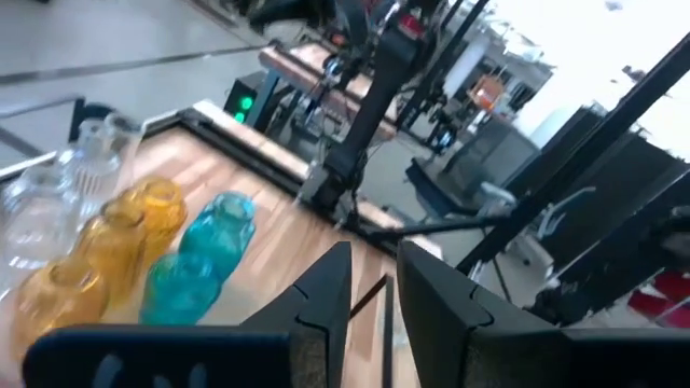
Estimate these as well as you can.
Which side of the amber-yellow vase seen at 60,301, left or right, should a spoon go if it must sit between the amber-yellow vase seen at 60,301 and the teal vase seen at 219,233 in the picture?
right
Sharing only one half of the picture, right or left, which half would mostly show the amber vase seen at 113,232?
left
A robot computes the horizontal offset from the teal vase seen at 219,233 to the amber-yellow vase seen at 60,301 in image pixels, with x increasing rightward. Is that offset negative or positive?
negative
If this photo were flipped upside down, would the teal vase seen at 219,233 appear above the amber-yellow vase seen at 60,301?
no
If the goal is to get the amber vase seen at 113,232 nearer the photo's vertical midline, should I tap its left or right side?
left
